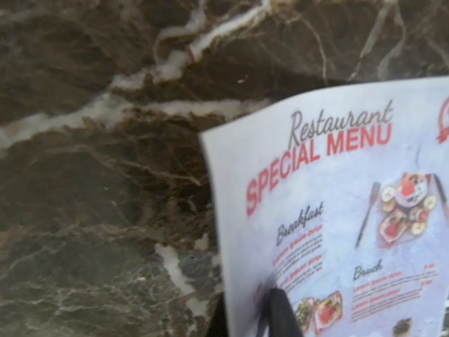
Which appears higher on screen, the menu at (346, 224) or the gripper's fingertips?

The menu at (346, 224).

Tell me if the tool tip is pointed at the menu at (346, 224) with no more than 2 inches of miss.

Yes.

